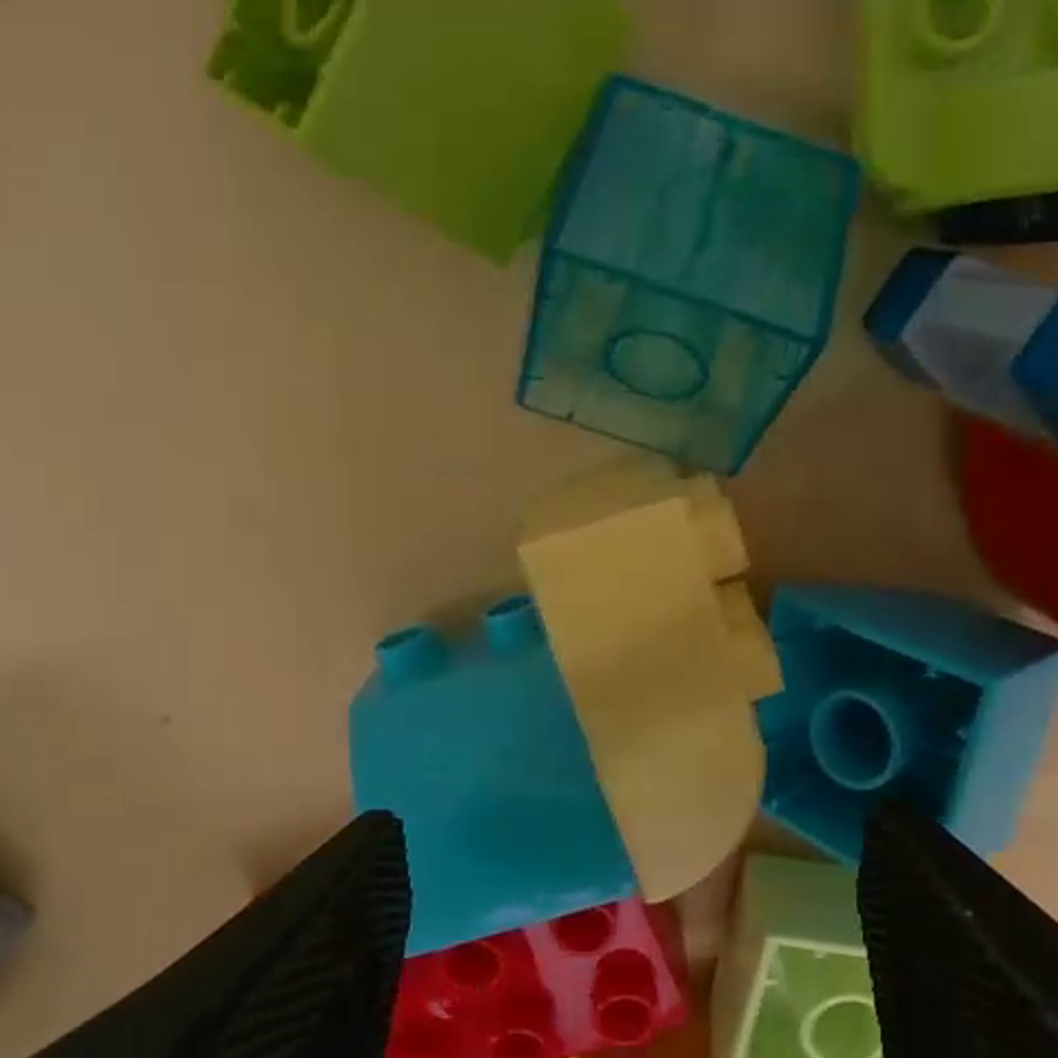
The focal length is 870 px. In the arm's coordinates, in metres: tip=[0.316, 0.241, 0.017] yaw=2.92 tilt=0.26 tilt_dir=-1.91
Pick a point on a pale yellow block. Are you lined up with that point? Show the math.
Pale yellow block: at (653, 677)
Where the gripper would land: (635, 810)
Offset right in the picture ≈ 0.002 m
Offset up in the picture ≈ 0.017 m
Picture right, in the arm's axes = (cos(yaw), sin(yaw)) = (cos(2.92), sin(2.92)) = (-0.976, 0.220)
Picture up, in the arm's axes = (-sin(yaw), cos(yaw)) = (-0.220, -0.976)
Move = offset right × picture right + offset up × picture up = 0.002 × (-0.976, 0.220) + 0.017 × (-0.220, -0.976) = (-0.006, -0.016) m
Goal = tip + move = (0.316, 0.241) + (-0.006, -0.016) = (0.310, 0.225) m
Distance to move = √((-0.006)² + (-0.016)²) = 0.017 m
Lined up (within 0.02 m)? 0.017 < 0.02, so yes
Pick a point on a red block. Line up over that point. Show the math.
Red block: at (529, 985)
Where the gripper would land: (635, 810)
Offset right in the picture ≈ -0.014 m
Offset up in the picture ≈ -0.033 m
Picture right, in the arm's axes = (cos(yaw), sin(yaw)) = (cos(2.92), sin(2.92)) = (-0.976, 0.220)
Picture up, in the arm's axes = (-sin(yaw), cos(yaw)) = (-0.220, -0.976)
Move = offset right × picture right + offset up × picture up = -0.014 × (-0.976, 0.220) + (-0.033) × (-0.220, -0.976) = (0.021, 0.029) m
Goal = tip + move = (0.316, 0.241) + (0.021, 0.029) = (0.337, 0.270) m
Distance to move = √(0.021² + 0.029²) = 0.036 m
Already lined up (within 0.02 m)? 0.036 ≥ 0.02, so no
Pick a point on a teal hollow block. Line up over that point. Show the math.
Teal hollow block: at (903, 710)
Where the gripper would land: (635, 810)
Offset right in the picture ≈ 0.036 m
Offset up in the picture ≈ 0.007 m
Picture right, in the arm's axes = (cos(yaw), sin(yaw)) = (cos(2.92), sin(2.92)) = (-0.976, 0.220)
Picture up, in the arm's axes = (-sin(yaw), cos(yaw)) = (-0.220, -0.976)
Move = offset right × picture right + offset up × picture up = 0.036 × (-0.976, 0.220) + 0.007 × (-0.220, -0.976) = (-0.037, 0.001) m
Goal = tip + move = (0.316, 0.241) + (-0.037, 0.001) = (0.279, 0.242) m
Distance to move = √((-0.037)² + 0.001²) = 0.037 m
Already lined up (within 0.02 m)? 0.037 ≥ 0.02, so no
